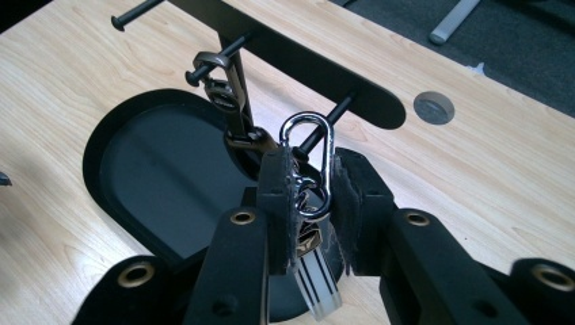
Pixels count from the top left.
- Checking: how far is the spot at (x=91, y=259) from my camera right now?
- The distance between the lens and the spot at (x=91, y=259) is 28.8 centimetres.
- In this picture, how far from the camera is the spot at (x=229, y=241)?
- The spot at (x=229, y=241) is at a depth of 6.3 centimetres.
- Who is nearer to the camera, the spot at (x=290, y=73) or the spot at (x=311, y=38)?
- Between the spot at (x=311, y=38) and the spot at (x=290, y=73), the nearer to the camera turns out to be the spot at (x=290, y=73).
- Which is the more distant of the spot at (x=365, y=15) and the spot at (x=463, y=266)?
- Ranking the spot at (x=365, y=15) and the spot at (x=463, y=266) by depth, the farther comes out as the spot at (x=365, y=15).
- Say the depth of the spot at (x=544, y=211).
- From the viewpoint of this photo, the spot at (x=544, y=211) is 30.7 centimetres away.
